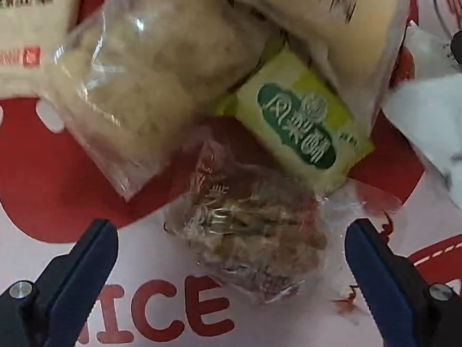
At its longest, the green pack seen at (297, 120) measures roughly 6.1 cm.
